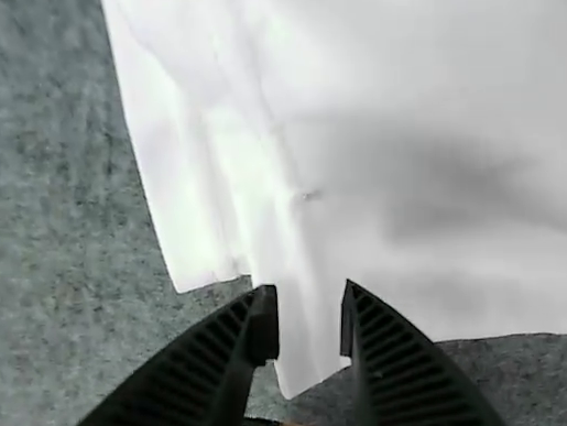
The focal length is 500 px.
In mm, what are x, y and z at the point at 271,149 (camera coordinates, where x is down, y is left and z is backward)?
(-18, 3, -143)

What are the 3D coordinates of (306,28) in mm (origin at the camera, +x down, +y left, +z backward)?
(-46, -6, -126)

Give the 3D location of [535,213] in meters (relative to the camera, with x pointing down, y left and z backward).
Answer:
(0.000, -0.077, -0.152)

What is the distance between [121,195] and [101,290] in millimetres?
37

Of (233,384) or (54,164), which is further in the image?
(54,164)

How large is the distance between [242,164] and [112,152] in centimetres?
3.7

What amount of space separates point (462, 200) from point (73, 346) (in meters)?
0.143

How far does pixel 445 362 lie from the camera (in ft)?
0.313

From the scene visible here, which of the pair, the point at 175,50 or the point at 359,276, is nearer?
the point at 175,50

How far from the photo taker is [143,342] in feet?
0.593

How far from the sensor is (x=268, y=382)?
190 millimetres

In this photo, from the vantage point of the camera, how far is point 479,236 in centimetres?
15.6

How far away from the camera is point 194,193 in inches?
5.90

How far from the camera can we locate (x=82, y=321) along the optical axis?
177 millimetres

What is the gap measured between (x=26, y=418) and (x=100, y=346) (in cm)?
5.5

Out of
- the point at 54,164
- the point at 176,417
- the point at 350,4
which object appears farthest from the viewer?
the point at 54,164

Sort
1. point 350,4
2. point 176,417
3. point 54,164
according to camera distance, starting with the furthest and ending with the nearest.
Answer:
point 54,164, point 350,4, point 176,417

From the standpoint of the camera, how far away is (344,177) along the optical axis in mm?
147

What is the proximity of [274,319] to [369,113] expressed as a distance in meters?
0.061

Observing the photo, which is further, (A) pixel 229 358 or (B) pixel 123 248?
(B) pixel 123 248

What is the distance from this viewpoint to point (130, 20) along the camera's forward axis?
0.414 ft

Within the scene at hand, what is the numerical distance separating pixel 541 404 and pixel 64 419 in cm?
19.0

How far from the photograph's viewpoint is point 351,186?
14.8 centimetres
